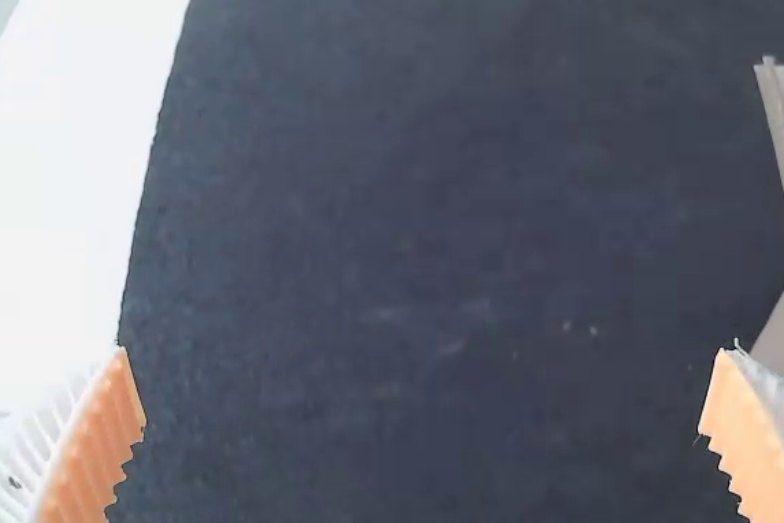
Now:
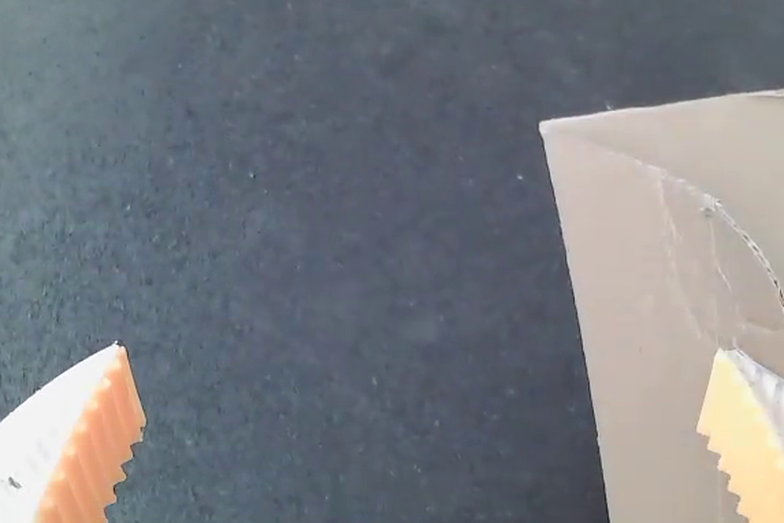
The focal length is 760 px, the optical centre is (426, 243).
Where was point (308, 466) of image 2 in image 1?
[610, 280]
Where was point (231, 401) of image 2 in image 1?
[564, 243]
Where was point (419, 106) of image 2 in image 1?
[670, 103]
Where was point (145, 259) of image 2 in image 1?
[506, 165]
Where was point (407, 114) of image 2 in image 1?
[663, 106]
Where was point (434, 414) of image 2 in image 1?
[684, 259]
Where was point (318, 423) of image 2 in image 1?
[617, 258]
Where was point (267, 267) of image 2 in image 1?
[585, 175]
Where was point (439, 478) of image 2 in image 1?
[687, 293]
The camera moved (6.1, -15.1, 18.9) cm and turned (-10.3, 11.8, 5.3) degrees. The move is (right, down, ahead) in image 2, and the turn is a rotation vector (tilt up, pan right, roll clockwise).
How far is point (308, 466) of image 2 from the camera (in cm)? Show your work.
Match in image 1: (610, 280)
Lens distortion: too large to triangulate
Depth by eye ≈ 27.5 cm
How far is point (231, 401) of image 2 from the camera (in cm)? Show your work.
Match in image 1: (564, 243)
Lens distortion: too large to triangulate
Depth by eye ≈ 28.3 cm
